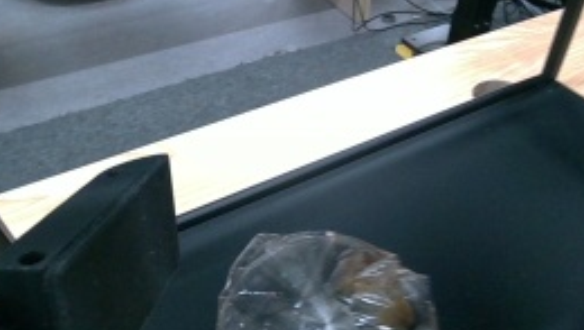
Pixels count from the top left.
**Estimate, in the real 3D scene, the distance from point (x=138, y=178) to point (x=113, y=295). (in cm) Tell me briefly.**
Measured in 3D, the distance from point (x=138, y=178) to point (x=113, y=295) is 2.0 cm.

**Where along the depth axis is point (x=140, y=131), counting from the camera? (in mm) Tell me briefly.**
From the lens, point (x=140, y=131) is about 1414 mm away.

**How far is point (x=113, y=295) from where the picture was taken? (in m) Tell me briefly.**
The range from the camera to point (x=113, y=295) is 0.076 m.

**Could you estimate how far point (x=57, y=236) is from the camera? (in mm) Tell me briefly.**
The distance from the camera to point (x=57, y=236) is 70 mm.

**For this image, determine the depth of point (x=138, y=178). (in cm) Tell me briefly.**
In camera coordinates, point (x=138, y=178) has a depth of 8.6 cm.

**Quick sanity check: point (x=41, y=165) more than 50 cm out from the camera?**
yes

